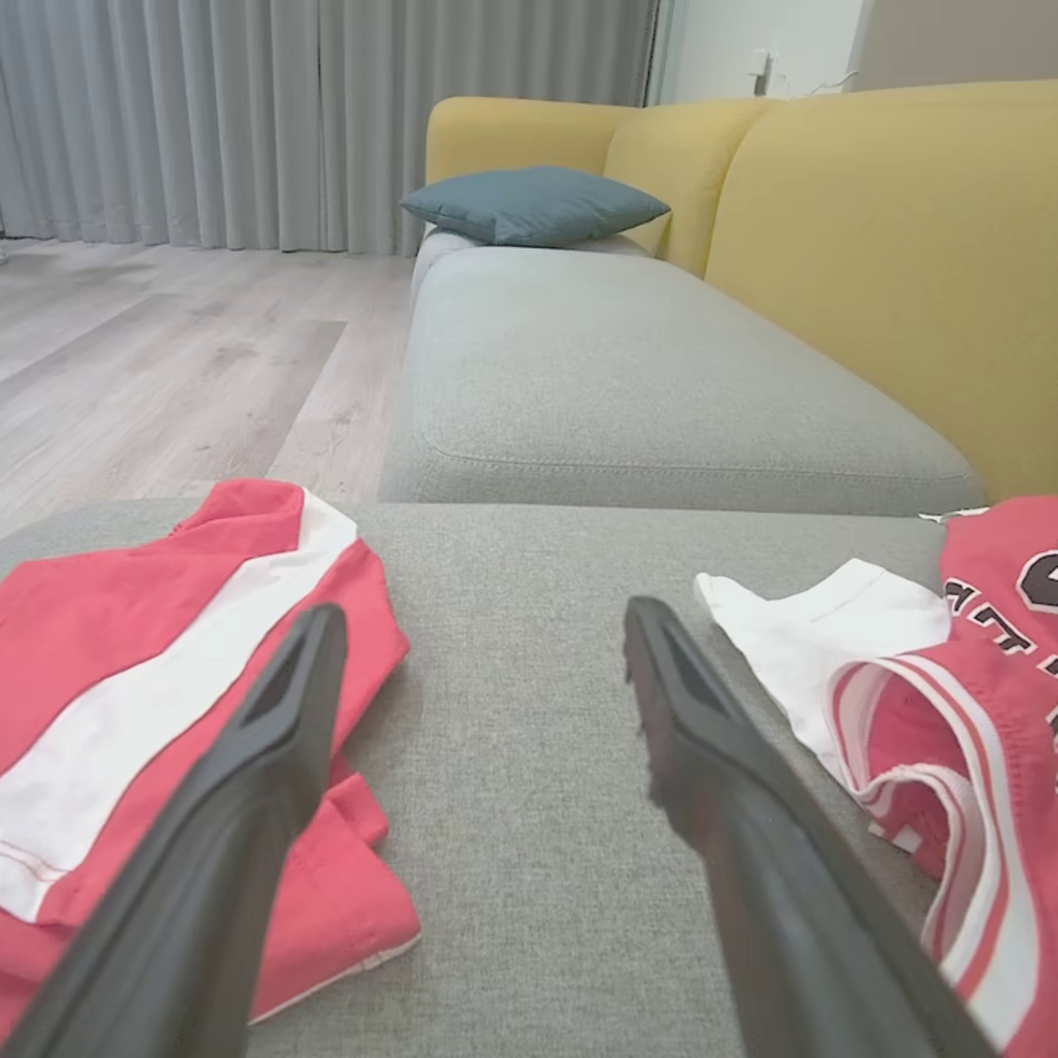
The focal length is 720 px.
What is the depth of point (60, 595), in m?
0.288
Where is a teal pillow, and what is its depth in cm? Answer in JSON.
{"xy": [510, 207], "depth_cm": 155.5}
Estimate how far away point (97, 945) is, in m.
0.058
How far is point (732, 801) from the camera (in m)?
0.071
